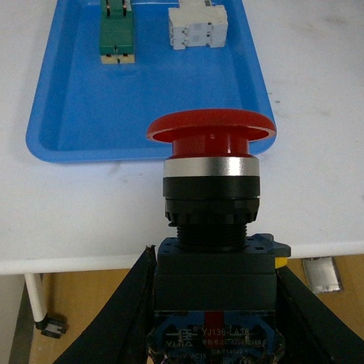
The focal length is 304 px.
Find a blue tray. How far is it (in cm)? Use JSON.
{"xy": [72, 99], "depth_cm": 38.1}
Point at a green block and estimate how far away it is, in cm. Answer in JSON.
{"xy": [117, 31], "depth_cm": 39.9}
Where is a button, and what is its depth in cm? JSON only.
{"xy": [212, 190], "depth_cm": 7.8}
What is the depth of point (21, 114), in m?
0.37
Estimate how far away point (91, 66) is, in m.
0.41
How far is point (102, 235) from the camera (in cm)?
30.0
